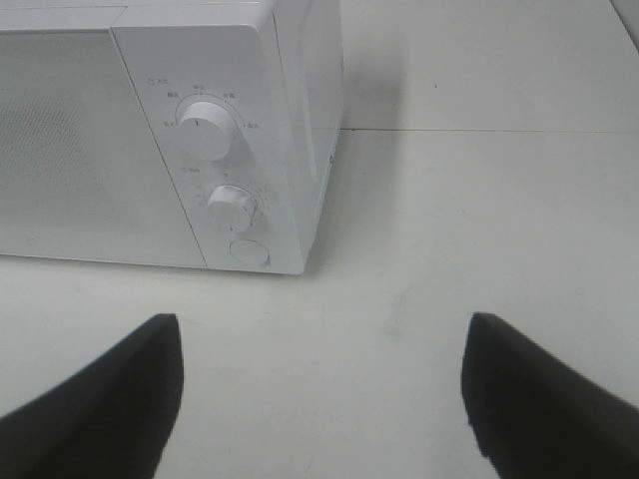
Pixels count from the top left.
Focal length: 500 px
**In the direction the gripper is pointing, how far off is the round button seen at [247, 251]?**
About 30.0 cm.

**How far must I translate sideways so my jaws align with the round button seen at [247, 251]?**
My estimate is 5.8 cm to the left.

